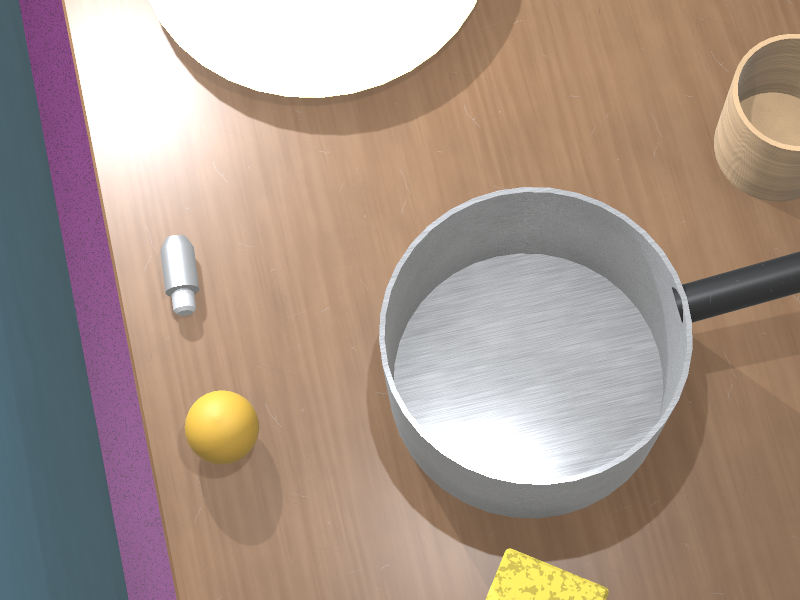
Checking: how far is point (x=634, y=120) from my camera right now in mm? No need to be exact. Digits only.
1127
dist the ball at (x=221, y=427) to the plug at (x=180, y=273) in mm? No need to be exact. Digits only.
107
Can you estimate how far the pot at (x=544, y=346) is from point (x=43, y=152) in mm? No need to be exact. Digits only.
1132
